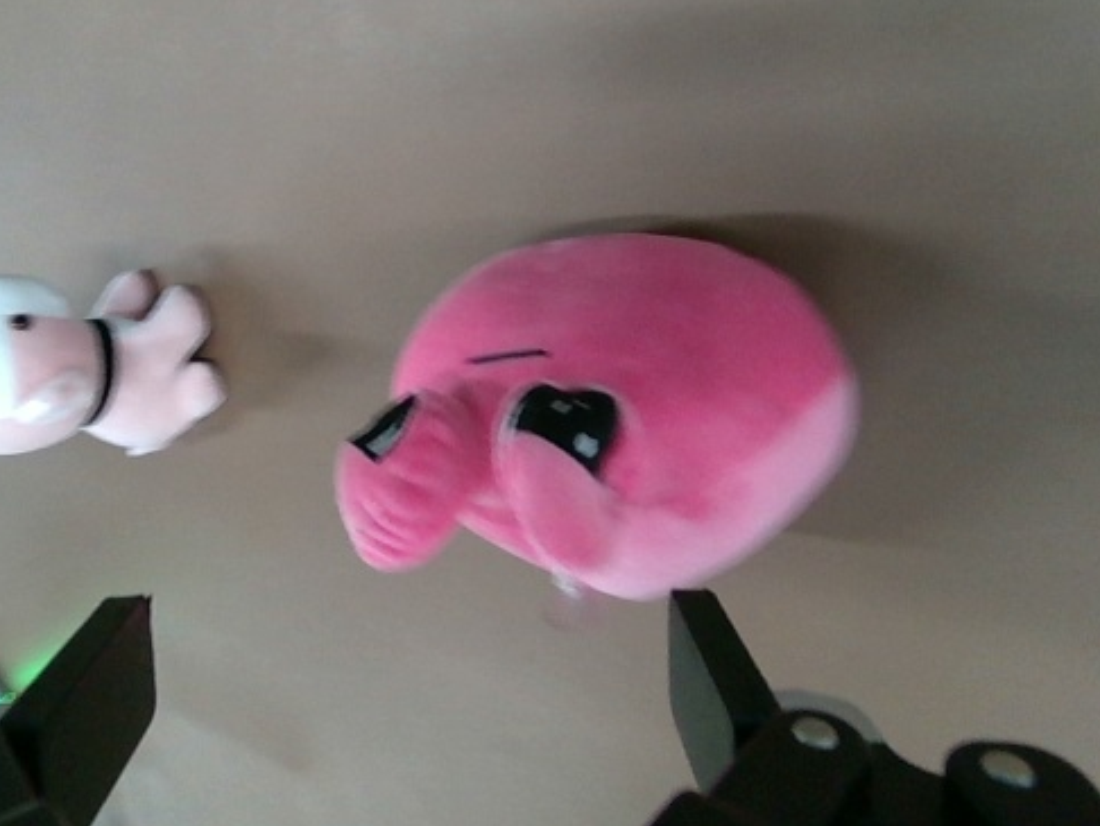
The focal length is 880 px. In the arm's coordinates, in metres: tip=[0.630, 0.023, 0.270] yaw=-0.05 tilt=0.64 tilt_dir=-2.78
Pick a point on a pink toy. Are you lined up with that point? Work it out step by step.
Pink toy: at (646, 399)
Where the gripper would land if it went straight down: (753, 279)
Error right in the picture ≈ -0.008 m
Error up in the picture ≈ -0.016 m
Picture right, in the arm's axes = (cos(yaw), sin(yaw)) = (cos(-0.05), sin(-0.05)) = (0.999, -0.050)
Picture up, in the arm's axes = (-sin(yaw), cos(yaw)) = (0.050, 0.999)
Move = error right * picture right + error up * picture up = -0.008 * (0.999, -0.050) + (-0.016) * (0.050, 0.999) = (-0.009, -0.016) m
New position = tip + move = (0.630, 0.023) + (-0.009, -0.016) = (0.621, 0.007) m
Length of the move = sqrt((-0.009)^2 + (-0.016)^2) = 0.018 m
Lined up (within 0.02 m)? 0.018 < 0.02, so yes
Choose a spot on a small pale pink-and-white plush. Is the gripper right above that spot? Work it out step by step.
Small pale pink-and-white plush: at (35, 365)
Where the gripper would land if it went straight down: (753, 279)
Error right in the picture ≈ -0.389 m
Error up in the picture ≈ -0.108 m
Picture right, in the arm's axes = (cos(yaw), sin(yaw)) = (cos(-0.05), sin(-0.05)) = (0.999, -0.050)
Picture up, in the arm's axes = (-sin(yaw), cos(yaw)) = (0.050, 0.999)
Move = error right * picture right + error up * picture up = -0.389 * (0.999, -0.050) + (-0.108) * (0.050, 0.999) = (-0.394, -0.088) m
New position = tip + move = (0.630, 0.023) + (-0.394, -0.088) = (0.236, -0.065) m
Length of the move = sqrt((-0.394)^2 + (-0.088)^2) = 0.404 m
Lined up (within 0.02 m)? 0.404 >= 0.02, so no
